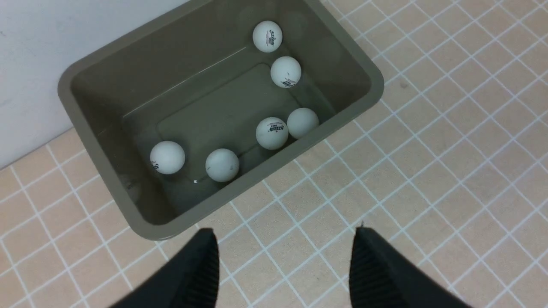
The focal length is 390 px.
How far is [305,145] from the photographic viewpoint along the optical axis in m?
0.393

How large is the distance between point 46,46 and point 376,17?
0.420 meters

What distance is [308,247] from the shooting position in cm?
44.7

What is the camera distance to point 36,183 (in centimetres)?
47.7

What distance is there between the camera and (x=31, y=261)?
1.458 ft

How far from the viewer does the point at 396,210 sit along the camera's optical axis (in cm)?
46.1

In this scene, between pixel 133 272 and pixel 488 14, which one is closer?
pixel 133 272

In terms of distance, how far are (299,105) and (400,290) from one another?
1.438 ft

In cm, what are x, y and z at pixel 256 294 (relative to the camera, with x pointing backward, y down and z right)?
(-43.0, 15.1, -2.1)

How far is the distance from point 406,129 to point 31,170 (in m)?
0.475

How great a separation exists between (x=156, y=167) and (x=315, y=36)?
246mm

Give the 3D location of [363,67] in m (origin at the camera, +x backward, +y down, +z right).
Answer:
(-0.424, -0.100, 0.096)

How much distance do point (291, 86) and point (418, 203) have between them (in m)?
0.218

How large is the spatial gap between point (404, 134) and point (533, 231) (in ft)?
0.602

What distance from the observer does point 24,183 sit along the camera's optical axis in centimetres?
47.7

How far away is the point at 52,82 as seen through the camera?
436mm

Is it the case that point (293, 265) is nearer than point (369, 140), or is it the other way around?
point (293, 265)

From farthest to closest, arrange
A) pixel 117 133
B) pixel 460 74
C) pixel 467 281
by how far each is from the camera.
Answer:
pixel 460 74
pixel 117 133
pixel 467 281

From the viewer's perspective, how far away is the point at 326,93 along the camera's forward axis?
0.508m

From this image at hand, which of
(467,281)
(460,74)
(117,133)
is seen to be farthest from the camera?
(460,74)

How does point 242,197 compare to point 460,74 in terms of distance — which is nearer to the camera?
point 242,197

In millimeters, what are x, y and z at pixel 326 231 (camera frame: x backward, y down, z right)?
(-453, 85, 59)

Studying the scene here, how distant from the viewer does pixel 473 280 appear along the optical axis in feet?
1.423
